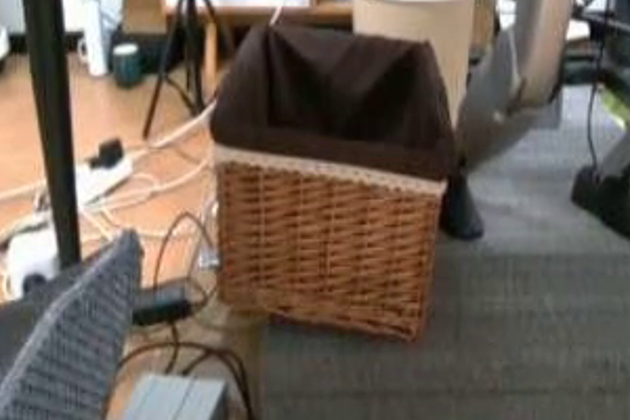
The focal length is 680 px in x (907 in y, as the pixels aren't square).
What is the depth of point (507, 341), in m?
0.951
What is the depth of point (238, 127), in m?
0.859
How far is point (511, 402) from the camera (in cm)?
92.7
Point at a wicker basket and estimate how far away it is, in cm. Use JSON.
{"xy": [328, 242], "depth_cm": 90.5}
